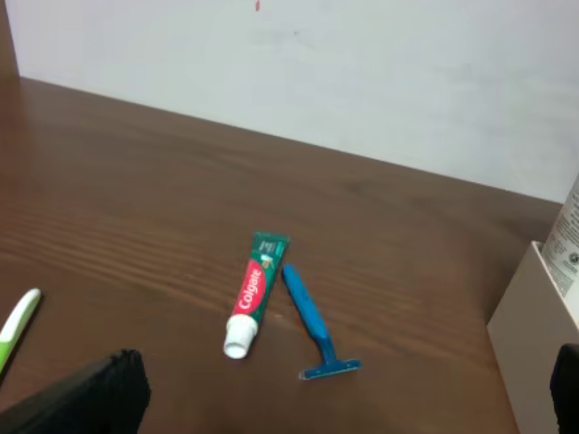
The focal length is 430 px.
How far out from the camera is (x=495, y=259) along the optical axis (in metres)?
0.43

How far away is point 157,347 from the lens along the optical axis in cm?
30.0

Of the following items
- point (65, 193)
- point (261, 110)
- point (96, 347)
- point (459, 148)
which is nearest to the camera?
point (96, 347)

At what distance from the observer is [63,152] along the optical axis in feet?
1.68

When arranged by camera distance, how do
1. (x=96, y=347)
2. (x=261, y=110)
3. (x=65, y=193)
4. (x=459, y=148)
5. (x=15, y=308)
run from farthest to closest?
(x=261, y=110), (x=459, y=148), (x=65, y=193), (x=15, y=308), (x=96, y=347)

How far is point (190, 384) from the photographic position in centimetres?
27.9

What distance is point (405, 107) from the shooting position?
1.842ft

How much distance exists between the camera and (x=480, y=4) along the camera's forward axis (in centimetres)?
47.9

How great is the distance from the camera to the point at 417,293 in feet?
1.23

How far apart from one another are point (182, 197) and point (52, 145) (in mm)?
179

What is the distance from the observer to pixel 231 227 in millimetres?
427

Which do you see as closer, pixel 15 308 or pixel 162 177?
pixel 15 308

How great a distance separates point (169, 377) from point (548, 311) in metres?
0.24

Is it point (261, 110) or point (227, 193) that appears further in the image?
point (261, 110)

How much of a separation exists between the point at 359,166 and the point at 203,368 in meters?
0.37

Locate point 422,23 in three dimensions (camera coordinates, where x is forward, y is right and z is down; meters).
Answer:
(0.506, 0.163, -0.237)

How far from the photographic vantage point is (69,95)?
649mm

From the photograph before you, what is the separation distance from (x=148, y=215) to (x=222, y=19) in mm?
297

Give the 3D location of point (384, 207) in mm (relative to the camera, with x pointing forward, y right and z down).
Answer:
(496, 113, -11)

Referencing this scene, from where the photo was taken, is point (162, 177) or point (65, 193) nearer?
point (65, 193)

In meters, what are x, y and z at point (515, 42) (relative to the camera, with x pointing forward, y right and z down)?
(0.488, 0.273, -0.211)

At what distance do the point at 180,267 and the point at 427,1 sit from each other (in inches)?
16.20

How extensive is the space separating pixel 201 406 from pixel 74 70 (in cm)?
57.6
